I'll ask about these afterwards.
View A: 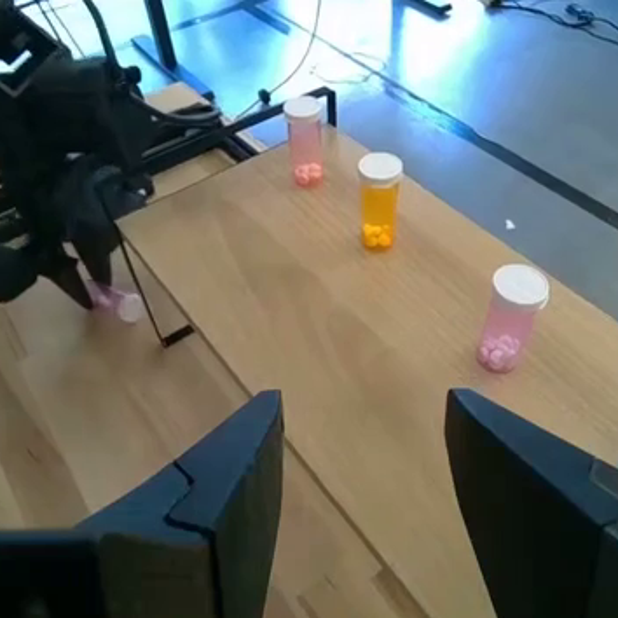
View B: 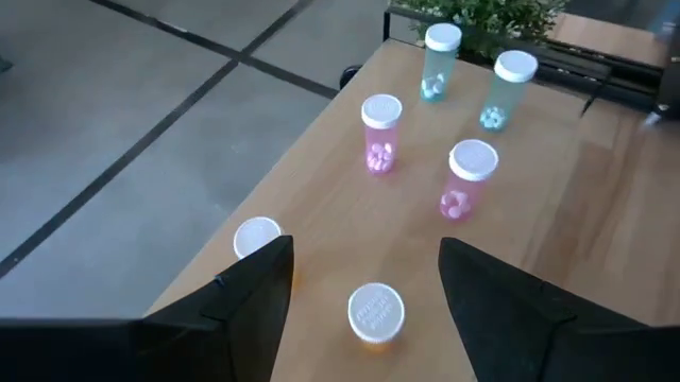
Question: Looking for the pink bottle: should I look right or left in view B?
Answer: Right.

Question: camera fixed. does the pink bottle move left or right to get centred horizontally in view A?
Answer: Left.

